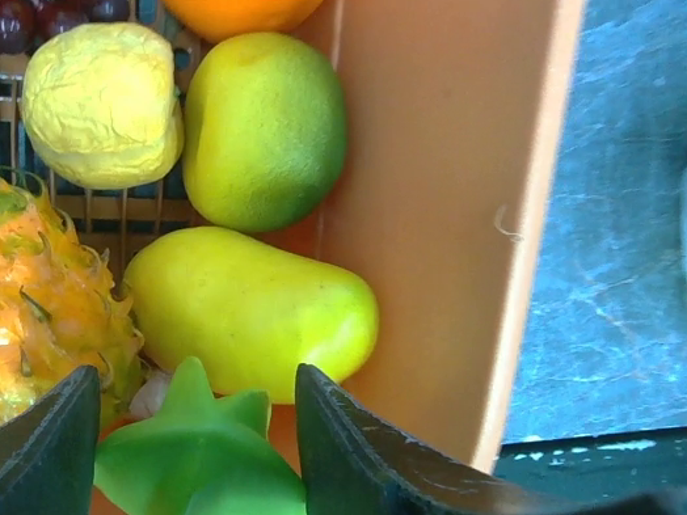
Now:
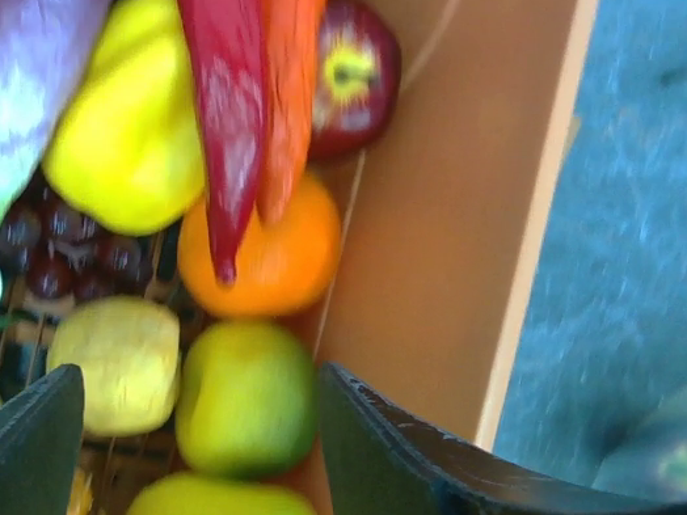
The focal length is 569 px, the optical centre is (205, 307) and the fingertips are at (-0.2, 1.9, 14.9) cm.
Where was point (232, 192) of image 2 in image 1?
out of view
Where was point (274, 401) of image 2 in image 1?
[292, 107]
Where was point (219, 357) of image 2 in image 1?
[220, 67]
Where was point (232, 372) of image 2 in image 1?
[237, 81]
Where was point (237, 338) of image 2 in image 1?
[238, 44]
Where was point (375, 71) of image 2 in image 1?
out of view
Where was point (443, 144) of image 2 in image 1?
out of view
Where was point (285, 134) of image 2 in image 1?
out of view
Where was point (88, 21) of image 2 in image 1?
out of view
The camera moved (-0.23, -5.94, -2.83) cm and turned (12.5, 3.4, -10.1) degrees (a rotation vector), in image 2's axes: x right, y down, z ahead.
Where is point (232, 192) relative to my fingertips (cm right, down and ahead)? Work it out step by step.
Match in image 1: out of view, so can't triangulate
Depth ≈ 19.2 cm
Right of the camera = (x - centre x) · depth / focal length = (232 - 205) · 19.2 / 569 = 0.9 cm
Down from the camera = (y - centre y) · depth / focal length = (192 - 307) · 19.2 / 569 = -3.9 cm
Offset = (right, down, depth) - fingertips = (0.9, -3.9, 19.2) - (-0.2, 1.9, 14.9) = (1.1, -5.8, 4.3) cm
Is that point where the fingertips would close? no
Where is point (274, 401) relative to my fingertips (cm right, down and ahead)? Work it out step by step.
Match in image 1: (292, 107)
Lens distortion: small
Corrected for the turn = (292, 107) rotated by (-12.5, -3.4, 10.1) degrees = (276, 253)
Shift in y = 253 - 401 = -148 px
Pixels from centre = 253 - 307 = -54 px
Depth = (focal length · move down - pixels from centre · move ahead) / shift = (569 · (-5.94) - (-54) · (-2.83)) / (-148) = (-3379.86 - 152.82) / (-148) = -3532.68 / (-148) = 23.9 cm
Right of the camera = (x - centre x) · depth / focal length = (274 - 205) · 23.9 / 569 = 2.9 cm
Down from the camera = (y - centre y) · depth / focal length = (401 - 307) · 23.9 / 569 = 3.9 cm
Offset = (right, down, depth) - fingertips = (2.9, 3.9, 23.9) - (-0.2, 1.9, 14.9) = (3.1, 2.0, 9.0) cm
Is that point where the fingertips would close? no
